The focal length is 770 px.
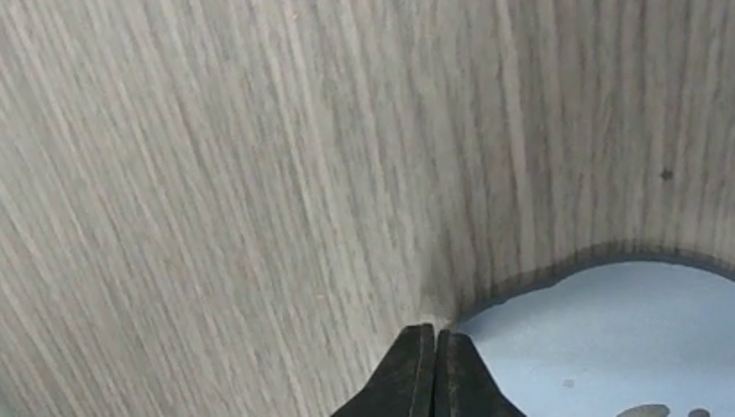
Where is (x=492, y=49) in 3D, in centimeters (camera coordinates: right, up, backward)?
(2.0, 2.5, -12.2)

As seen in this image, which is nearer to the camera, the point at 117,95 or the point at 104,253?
the point at 117,95

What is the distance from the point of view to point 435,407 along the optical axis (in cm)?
10.3

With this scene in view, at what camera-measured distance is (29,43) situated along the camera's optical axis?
147mm

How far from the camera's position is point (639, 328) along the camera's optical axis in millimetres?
138

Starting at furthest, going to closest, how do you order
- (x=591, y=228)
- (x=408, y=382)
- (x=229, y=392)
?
(x=229, y=392), (x=591, y=228), (x=408, y=382)

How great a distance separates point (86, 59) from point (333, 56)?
4.7 centimetres

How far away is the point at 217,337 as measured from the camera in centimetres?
17.5

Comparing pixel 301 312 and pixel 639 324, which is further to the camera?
pixel 301 312

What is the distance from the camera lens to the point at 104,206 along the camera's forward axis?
16.3 cm

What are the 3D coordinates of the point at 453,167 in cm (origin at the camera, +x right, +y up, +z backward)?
(1.5, 0.7, -13.5)

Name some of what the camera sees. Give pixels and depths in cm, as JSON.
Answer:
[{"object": "blue-grey coaster", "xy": [653, 357], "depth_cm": 14.1}]

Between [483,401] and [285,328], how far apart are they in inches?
2.97

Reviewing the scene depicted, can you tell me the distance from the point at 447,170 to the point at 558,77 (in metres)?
0.03

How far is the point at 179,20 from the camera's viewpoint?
0.14 m

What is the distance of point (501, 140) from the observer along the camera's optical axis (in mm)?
130

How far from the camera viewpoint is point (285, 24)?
0.13 m

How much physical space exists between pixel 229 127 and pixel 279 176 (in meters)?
0.01
